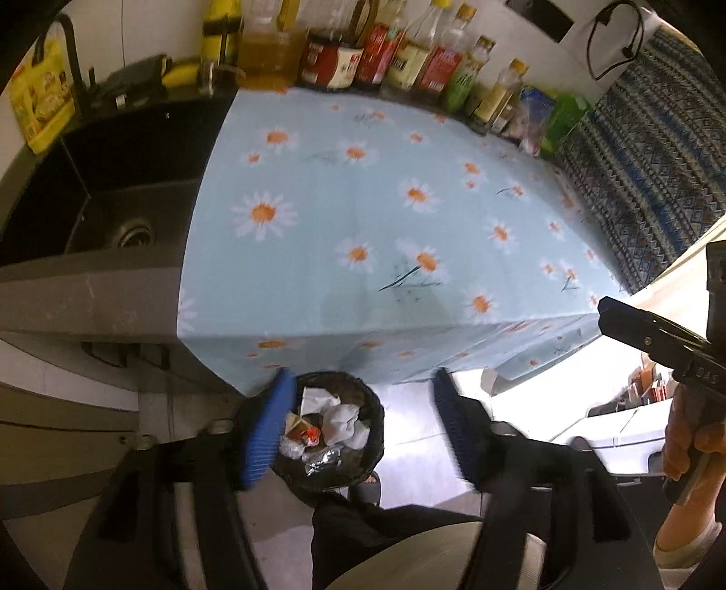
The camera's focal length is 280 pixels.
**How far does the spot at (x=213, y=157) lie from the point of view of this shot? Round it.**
27 cm

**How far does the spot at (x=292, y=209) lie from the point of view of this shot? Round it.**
27 cm

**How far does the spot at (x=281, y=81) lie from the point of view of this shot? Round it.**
35 cm

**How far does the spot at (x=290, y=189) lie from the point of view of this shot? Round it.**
28 cm

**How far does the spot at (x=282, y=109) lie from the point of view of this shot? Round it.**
34 cm

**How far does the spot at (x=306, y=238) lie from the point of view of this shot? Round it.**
26 cm

